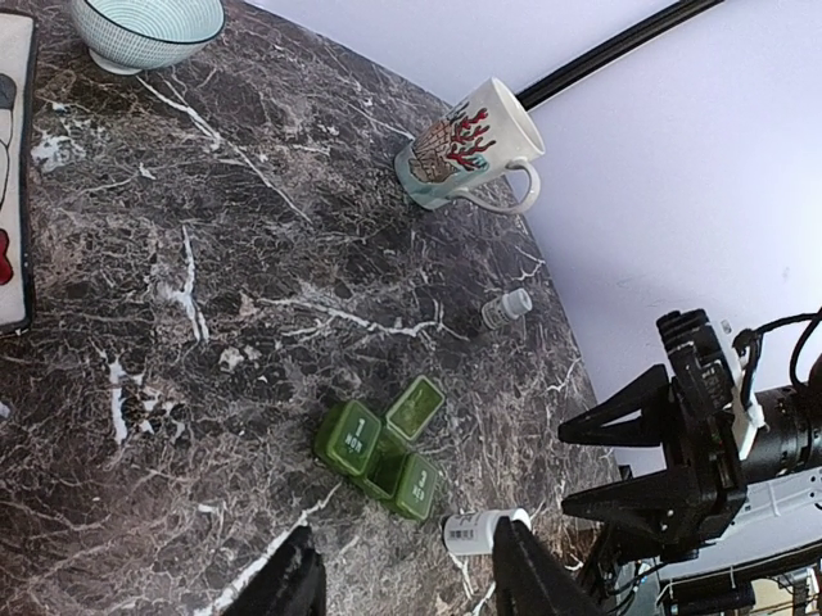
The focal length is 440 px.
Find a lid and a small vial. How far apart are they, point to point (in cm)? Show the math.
Lid: pixel (420, 401), depth ≈ 28.2 cm
Small vial: pixel (506, 308), depth ≈ 45.0 cm
Offset in the image plane ≈ 11.5 cm
Depth offset = 45.0 - 28.2 = 16.8 cm
Distance = √(offset in the image plane² + depth offset²) = √(11.5² + 16.8²) = 20.4 cm
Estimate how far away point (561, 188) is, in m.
0.780
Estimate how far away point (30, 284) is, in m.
0.141
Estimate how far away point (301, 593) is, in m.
0.075
